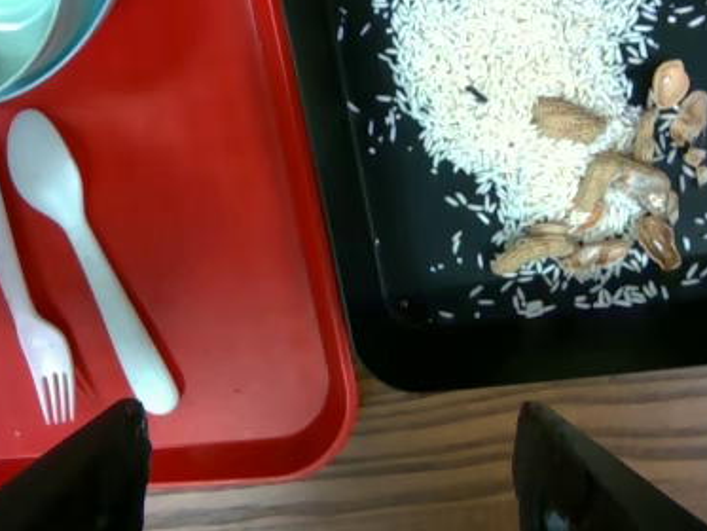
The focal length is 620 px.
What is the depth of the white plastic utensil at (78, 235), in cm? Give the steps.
True span ≈ 15.6 cm
Endpoints: (15, 119), (173, 409)
Span in pixels = √((173 - 15)² + (409 - 119)²) = 330 px
Distance from the camera = focal length · true span / span in pixels = 620 · 15.6 / 330 = 29.3 cm
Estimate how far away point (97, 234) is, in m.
0.292
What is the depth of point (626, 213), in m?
0.245
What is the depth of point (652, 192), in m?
0.239
